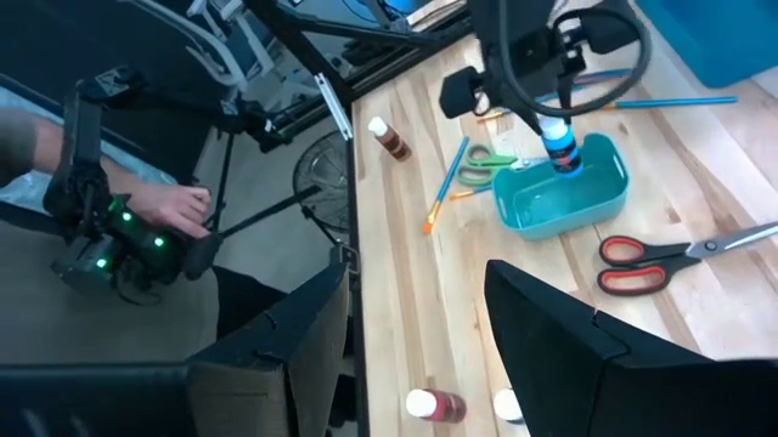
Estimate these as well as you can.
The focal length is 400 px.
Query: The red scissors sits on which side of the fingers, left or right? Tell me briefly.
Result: For the red scissors, it's right.
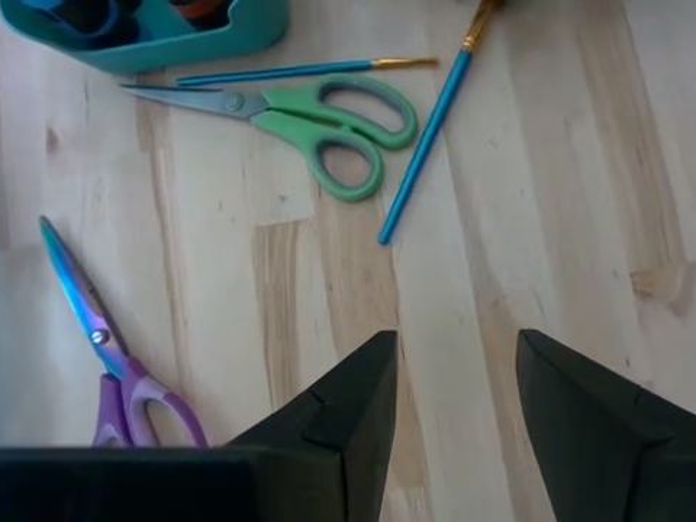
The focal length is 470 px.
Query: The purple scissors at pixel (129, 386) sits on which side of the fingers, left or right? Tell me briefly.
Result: For the purple scissors at pixel (129, 386), it's left.
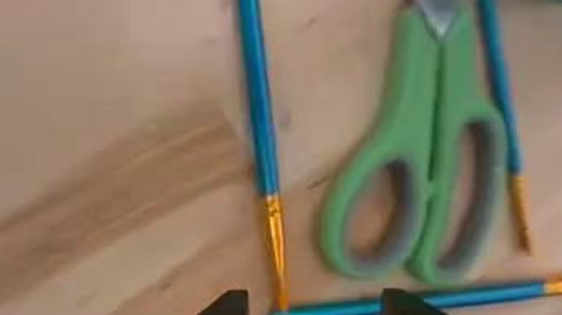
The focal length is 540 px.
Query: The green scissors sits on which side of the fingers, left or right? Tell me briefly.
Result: For the green scissors, it's right.
